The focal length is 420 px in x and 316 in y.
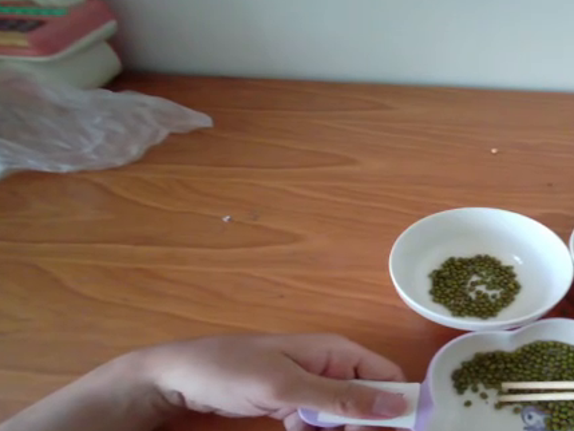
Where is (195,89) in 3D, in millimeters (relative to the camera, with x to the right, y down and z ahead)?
(-94, -196, 599)

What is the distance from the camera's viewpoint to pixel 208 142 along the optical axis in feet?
1.651

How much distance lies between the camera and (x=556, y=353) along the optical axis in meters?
0.217

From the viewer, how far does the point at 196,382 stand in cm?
21.3

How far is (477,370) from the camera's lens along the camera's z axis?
227mm

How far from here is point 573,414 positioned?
0.188 m

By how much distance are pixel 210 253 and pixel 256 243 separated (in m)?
0.037

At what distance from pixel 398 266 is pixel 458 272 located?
0.062 metres

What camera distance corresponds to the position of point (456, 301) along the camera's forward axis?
0.267m

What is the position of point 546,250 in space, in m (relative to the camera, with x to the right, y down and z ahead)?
(0.167, 0.028, 0.239)

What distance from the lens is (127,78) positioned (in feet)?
2.207

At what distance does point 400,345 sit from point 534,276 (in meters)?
0.112

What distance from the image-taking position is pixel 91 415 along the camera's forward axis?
0.232 meters

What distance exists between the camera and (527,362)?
0.220 m

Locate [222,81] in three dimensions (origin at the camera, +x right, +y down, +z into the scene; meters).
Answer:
(-0.067, -0.218, 0.614)
